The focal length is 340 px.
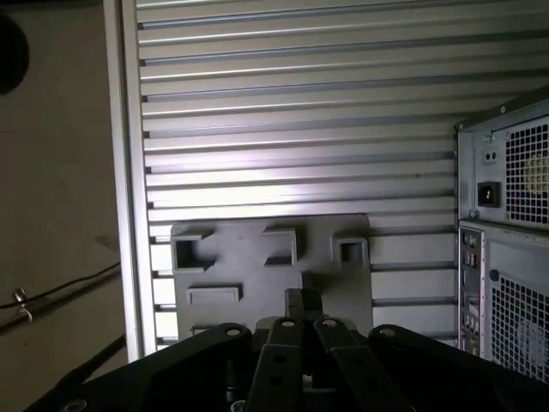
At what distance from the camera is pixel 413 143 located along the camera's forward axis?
1.178ft

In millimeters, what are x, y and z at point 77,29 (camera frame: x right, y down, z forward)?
(-710, -647, 1205)

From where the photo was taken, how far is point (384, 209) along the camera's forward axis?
1.200ft

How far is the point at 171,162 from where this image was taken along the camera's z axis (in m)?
0.38

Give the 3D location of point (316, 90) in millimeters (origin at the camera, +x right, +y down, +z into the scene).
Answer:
(44, -128, 363)

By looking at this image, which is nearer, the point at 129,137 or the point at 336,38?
the point at 336,38

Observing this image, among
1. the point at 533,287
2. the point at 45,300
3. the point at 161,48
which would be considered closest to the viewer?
the point at 533,287

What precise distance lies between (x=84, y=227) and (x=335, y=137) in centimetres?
118.2

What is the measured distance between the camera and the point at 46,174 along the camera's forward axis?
49.12 inches

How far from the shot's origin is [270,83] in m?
0.37

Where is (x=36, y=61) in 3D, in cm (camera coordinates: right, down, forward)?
(-86.9, -53.9, 122.0)

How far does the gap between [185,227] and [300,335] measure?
285 mm

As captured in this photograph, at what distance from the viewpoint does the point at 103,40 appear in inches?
47.28

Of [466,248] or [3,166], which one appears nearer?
[466,248]

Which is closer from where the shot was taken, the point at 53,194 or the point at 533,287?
the point at 533,287

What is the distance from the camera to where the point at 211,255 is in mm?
377

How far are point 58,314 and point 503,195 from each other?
4.871 ft

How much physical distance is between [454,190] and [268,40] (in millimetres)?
255

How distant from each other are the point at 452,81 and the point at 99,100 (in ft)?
3.98

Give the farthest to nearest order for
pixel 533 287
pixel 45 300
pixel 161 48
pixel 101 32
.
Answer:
pixel 101 32
pixel 45 300
pixel 161 48
pixel 533 287

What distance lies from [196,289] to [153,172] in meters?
0.14

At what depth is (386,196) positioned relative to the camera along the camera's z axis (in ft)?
1.20

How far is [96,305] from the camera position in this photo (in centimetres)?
126.4
